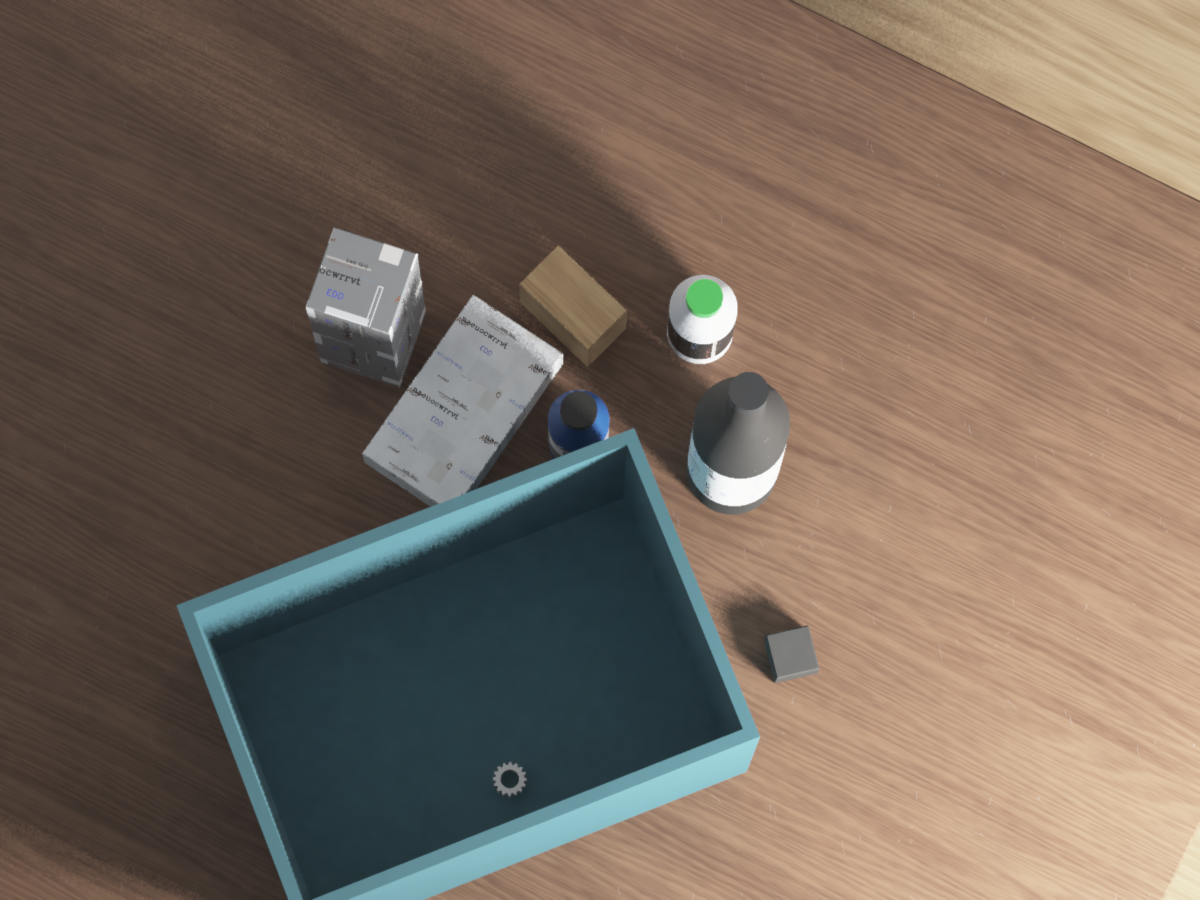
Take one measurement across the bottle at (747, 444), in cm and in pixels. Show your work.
Real size ≈ 7.4 cm
Opposite edges: (691, 435), (784, 450)
Size in pixels = √((784 − 691)² + (450 − 435)²) = 94 px
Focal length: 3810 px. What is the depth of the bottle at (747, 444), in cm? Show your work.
Depth = focal length × real size ÷ size in pixels = 3810 × 7.4 ÷ 94 = 299.9 cm
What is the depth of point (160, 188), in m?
3.232
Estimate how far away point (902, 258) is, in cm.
322.5
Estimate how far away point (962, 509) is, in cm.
318.1
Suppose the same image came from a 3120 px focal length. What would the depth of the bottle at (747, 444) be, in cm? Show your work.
Depth = focal length × real size ÷ size in pixels = 3120 × 7.4 ÷ 94 = 245.6 cm
